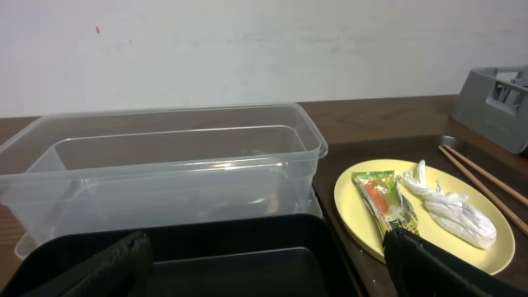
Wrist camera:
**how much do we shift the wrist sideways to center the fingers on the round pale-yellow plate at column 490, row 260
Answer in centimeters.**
22.3cm to the right.

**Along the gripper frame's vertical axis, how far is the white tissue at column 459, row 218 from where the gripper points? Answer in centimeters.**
12.2cm down.

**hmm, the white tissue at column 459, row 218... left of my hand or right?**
Right.

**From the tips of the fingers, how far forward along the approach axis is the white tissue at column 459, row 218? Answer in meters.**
0.156m.

